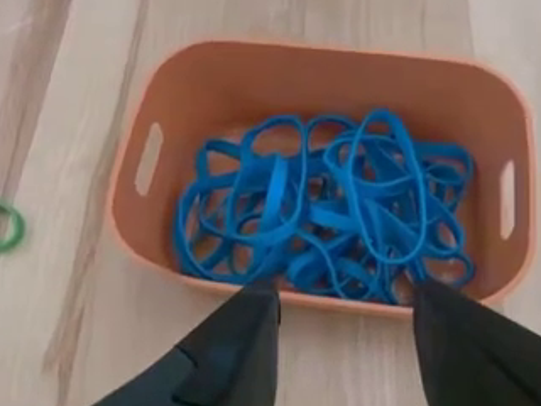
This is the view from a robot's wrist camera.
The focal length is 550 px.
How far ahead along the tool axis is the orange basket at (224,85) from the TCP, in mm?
roughly 158 mm
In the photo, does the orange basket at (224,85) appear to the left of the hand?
yes
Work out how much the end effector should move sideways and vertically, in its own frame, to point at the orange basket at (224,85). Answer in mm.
left by 44 mm; up by 20 mm
